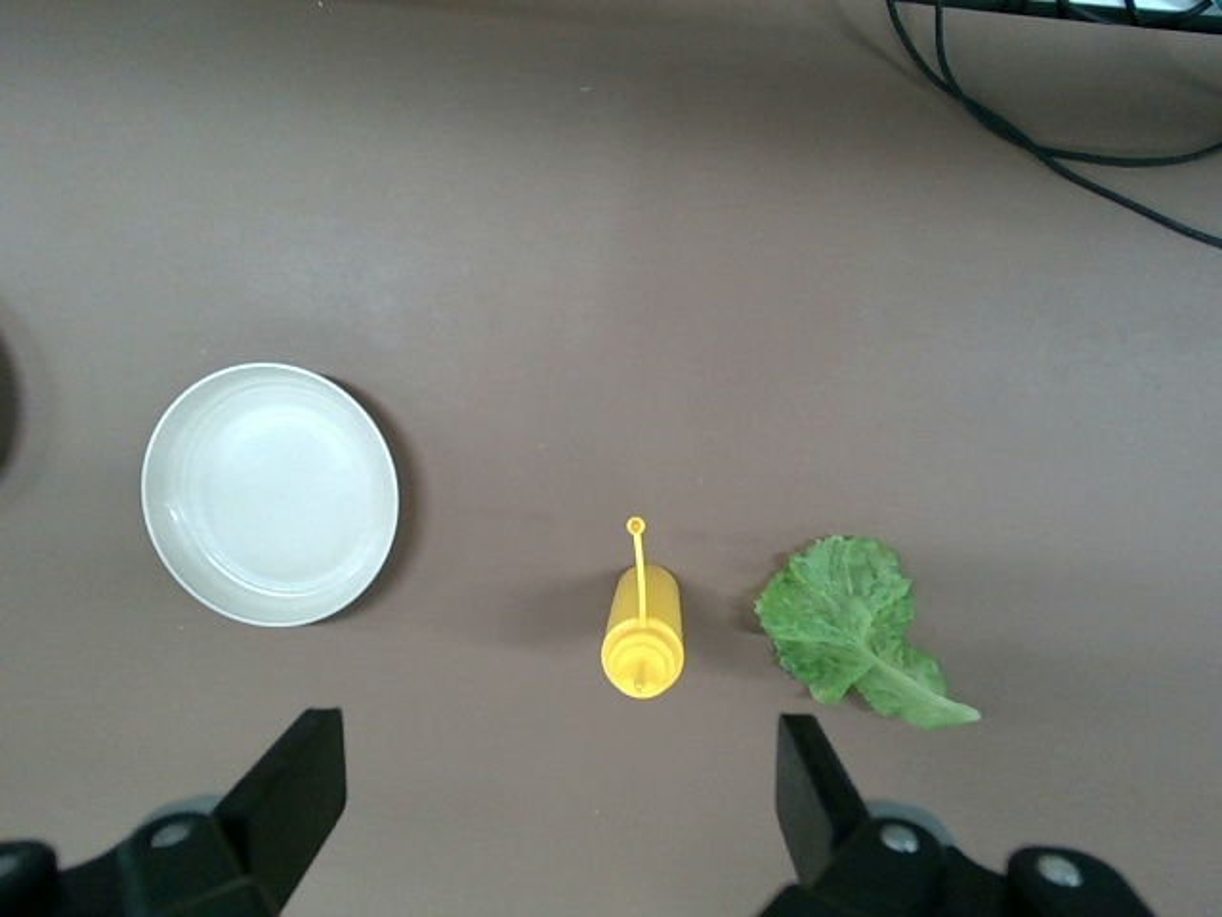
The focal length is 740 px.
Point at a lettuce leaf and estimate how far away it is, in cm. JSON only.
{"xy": [833, 612], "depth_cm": 53.8}
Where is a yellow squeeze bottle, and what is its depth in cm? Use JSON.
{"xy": [642, 644], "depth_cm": 41.3}
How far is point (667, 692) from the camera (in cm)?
57.0
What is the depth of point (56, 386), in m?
0.576
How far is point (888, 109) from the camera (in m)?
0.519
